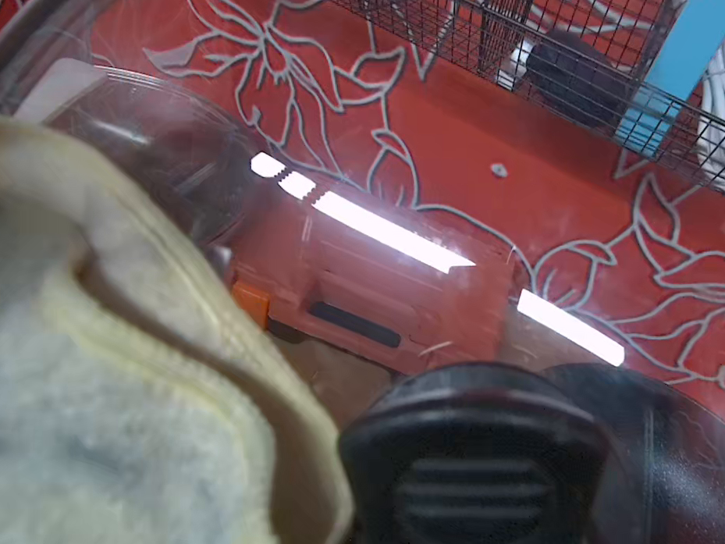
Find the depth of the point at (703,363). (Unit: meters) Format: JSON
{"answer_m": 0.542}

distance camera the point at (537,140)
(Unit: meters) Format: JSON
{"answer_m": 0.534}

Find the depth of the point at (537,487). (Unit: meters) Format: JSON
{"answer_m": 0.075}

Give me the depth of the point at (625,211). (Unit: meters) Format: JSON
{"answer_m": 0.515}

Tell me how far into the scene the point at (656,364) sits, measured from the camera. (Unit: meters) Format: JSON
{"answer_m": 0.574}

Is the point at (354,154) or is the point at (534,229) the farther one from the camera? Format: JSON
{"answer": "point at (354,154)"}

